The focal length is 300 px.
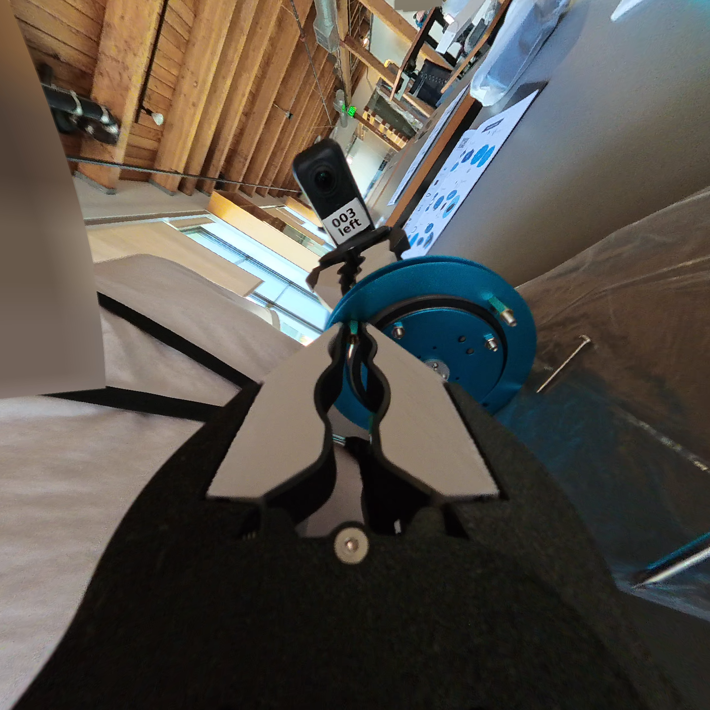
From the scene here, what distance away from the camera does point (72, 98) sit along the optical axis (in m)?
2.107

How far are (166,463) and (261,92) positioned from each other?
22.277 ft

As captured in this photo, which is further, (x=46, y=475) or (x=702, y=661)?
(x=46, y=475)

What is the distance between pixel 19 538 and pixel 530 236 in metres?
0.372

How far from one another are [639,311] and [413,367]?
0.125 metres

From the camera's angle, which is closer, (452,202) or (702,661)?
(702,661)

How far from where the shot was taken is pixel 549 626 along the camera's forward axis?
0.139 feet

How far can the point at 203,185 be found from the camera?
16.110ft

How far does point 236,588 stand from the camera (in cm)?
4.6

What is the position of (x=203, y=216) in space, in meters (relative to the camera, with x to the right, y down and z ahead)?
(-2.262, -2.058, 4.440)

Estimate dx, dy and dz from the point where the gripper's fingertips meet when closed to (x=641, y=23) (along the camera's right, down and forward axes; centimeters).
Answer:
(25.5, -27.9, 11.2)

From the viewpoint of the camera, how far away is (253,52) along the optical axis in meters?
4.237

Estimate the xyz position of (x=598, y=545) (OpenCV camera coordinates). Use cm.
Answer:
(9.2, 7.2, 11.2)

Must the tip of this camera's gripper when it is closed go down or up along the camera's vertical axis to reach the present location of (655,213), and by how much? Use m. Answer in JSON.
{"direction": "up", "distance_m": 0.061}

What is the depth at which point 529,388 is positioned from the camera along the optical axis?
0.574 ft

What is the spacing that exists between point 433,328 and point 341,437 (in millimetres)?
191

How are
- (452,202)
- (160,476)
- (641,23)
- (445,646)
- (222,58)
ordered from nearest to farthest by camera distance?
1. (445,646)
2. (160,476)
3. (641,23)
4. (452,202)
5. (222,58)

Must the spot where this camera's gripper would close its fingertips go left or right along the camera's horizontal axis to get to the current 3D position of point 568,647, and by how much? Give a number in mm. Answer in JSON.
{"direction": "right", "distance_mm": 30}

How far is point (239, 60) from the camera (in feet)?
13.966

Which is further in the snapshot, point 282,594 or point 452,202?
point 452,202

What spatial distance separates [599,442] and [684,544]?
0.136ft

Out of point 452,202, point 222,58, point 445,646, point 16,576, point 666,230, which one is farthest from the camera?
point 222,58

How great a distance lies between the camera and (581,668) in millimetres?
39

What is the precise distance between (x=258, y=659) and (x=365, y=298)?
126 mm

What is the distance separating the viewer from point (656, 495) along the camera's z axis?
10.5cm

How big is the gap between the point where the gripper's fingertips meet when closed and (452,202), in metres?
0.446

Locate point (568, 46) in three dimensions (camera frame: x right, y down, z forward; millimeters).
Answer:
(280, -404, 391)
